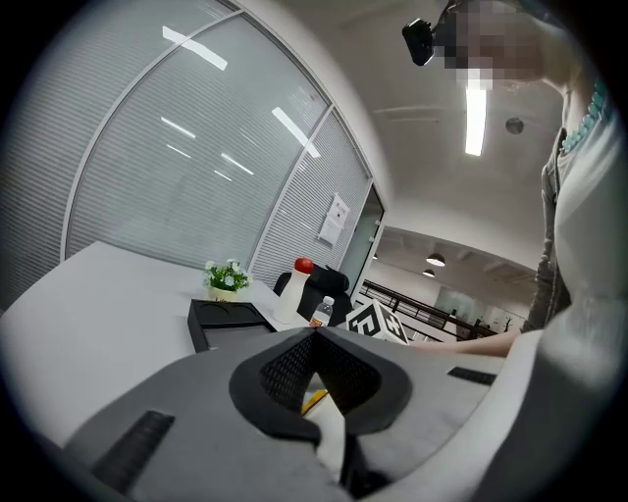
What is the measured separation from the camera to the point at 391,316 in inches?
7.99

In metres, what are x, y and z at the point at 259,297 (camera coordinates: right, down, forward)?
(-0.302, 0.247, 0.756)

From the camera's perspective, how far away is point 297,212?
3.791ft

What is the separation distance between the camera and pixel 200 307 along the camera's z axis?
325 millimetres

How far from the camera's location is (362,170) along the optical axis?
5.500ft

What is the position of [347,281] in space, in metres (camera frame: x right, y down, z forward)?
(0.237, 0.217, 1.051)

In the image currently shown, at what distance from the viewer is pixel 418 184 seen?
248.6 cm

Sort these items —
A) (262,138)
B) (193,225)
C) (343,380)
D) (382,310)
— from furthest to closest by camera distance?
(262,138), (193,225), (382,310), (343,380)

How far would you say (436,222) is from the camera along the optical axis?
2159 millimetres

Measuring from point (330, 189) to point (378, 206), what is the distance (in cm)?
149.0

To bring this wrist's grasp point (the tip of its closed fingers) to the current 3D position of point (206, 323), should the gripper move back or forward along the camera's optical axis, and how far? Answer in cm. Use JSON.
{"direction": "forward", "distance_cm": 17.5}

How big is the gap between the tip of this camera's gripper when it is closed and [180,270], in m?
0.83

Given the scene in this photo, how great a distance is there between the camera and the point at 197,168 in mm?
587

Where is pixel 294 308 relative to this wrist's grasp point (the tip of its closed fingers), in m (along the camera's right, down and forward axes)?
(-0.096, 0.190, 0.503)

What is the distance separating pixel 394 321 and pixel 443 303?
16.397 ft

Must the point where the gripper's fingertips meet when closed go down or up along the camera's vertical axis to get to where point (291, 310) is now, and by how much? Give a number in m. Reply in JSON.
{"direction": "down", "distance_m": 0.196}

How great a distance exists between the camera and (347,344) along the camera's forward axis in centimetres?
8.1

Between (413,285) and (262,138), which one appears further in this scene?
(413,285)

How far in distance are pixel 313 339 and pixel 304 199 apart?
1180 millimetres

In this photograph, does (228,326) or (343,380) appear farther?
(228,326)

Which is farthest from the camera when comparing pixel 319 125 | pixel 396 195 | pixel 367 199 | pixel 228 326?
pixel 396 195

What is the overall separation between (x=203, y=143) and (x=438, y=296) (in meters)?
5.47

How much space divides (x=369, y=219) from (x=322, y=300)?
7.150 ft

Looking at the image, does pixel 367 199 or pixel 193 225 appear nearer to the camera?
pixel 193 225

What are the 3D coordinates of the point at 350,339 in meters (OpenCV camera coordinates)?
(0.024, 0.058, 0.089)

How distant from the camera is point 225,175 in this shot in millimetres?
700

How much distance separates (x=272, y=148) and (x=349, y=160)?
37.57 inches
